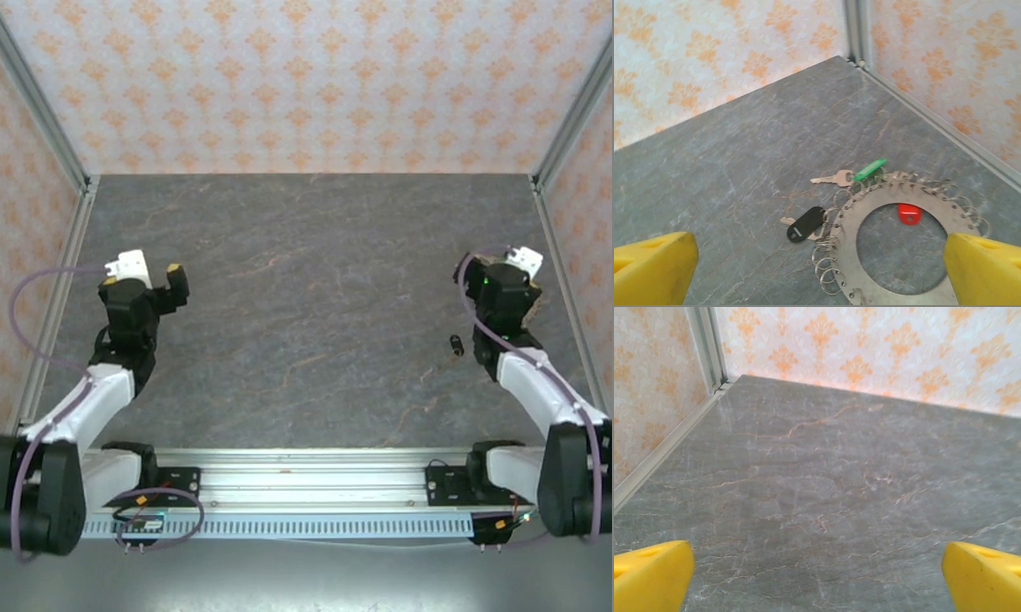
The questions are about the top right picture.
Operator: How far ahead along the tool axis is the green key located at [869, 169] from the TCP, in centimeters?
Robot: Estimated 18.2 centimetres.
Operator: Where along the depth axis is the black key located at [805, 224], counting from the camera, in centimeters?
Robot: It's 26.7 centimetres away.
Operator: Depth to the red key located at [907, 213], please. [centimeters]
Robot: 25.5 centimetres, roughly.
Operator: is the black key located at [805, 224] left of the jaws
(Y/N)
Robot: Y
